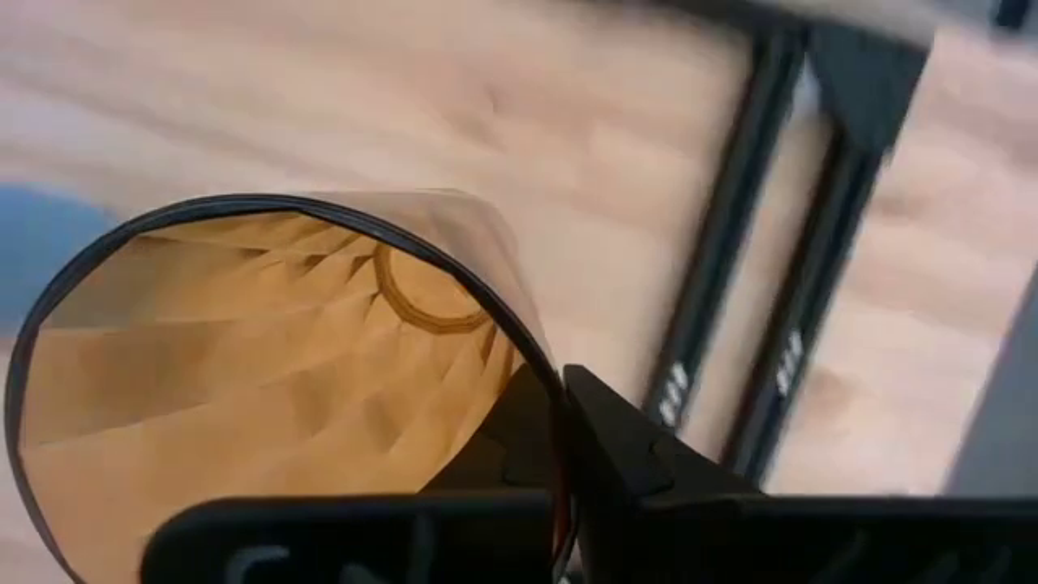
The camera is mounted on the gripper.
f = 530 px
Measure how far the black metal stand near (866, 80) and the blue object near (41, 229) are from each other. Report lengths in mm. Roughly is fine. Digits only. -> 445
